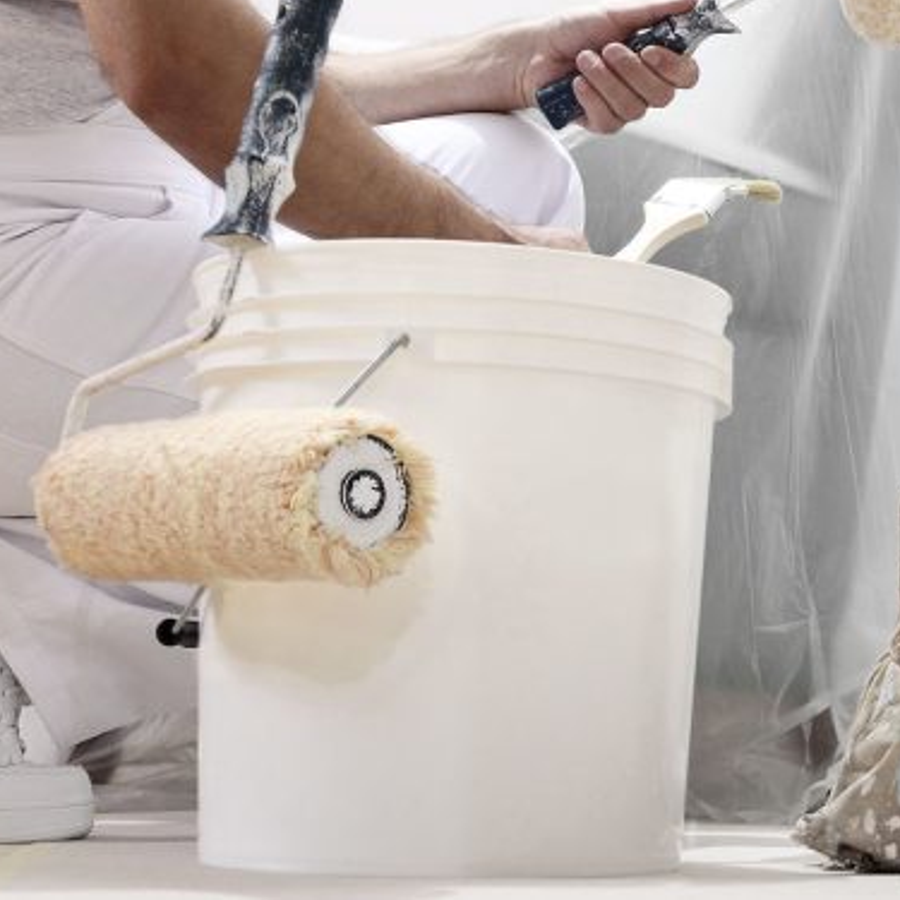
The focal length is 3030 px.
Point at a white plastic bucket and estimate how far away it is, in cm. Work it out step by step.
Pixel: (502, 582)
Edge pixels: (416, 874), (531, 250)
Size in the image = sqrt((531 - 416)**2 + (874 - 250)**2) = 635 px
Real size ~ 35.3 cm
Distance = focal length * real size / size in the image = 3030 * 35.3 / 635 = 168.4 cm
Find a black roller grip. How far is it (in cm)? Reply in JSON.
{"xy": [277, 111], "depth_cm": 170.2}
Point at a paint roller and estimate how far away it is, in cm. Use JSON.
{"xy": [241, 454], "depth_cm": 160.3}
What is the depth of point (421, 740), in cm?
167.5
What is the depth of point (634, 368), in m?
1.715
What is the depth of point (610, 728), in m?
1.712
